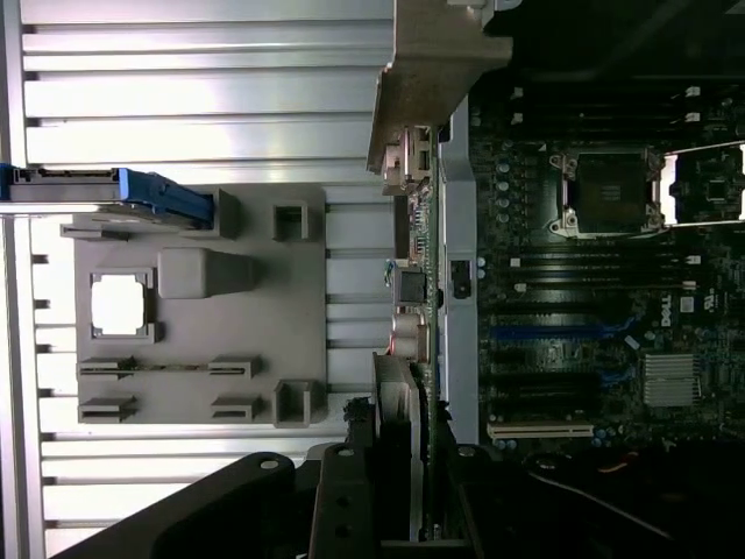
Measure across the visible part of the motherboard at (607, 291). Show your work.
Physical size: about 30.2 cm
Edge pixels: (607, 84), (607, 446)
Size in the image = 446 - 84 = 362 px
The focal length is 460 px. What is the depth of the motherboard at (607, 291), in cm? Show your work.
Distance = focal length * physical size / size in the image = 460 * 30.2 / 362 = 38.4 cm
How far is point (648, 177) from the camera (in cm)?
37.8
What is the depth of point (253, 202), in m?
0.397
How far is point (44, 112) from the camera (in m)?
0.400
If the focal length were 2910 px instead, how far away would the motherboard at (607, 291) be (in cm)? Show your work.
Distance = focal length * physical size / size in the image = 2910 * 30.2 / 362 = 242.8 cm
